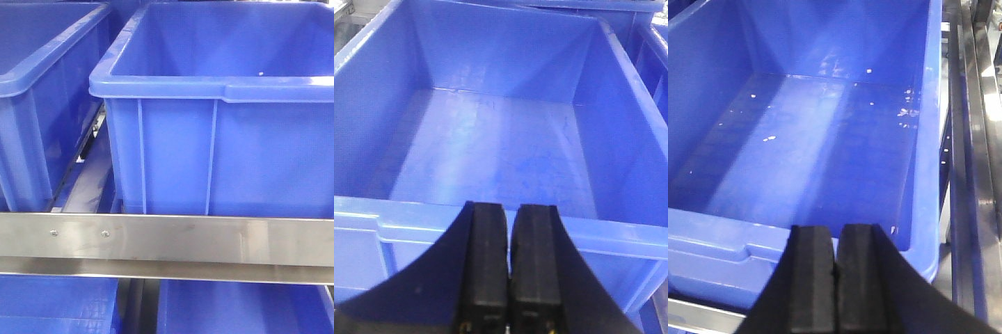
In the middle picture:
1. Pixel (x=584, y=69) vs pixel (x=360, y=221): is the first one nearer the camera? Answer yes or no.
No
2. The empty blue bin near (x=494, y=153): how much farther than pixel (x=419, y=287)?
Approximately 47.5 centimetres
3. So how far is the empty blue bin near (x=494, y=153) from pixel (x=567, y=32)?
Approximately 25.4 centimetres
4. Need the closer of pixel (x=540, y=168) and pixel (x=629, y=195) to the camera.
Pixel (x=629, y=195)
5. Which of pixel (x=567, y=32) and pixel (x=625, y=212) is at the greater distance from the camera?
Pixel (x=567, y=32)
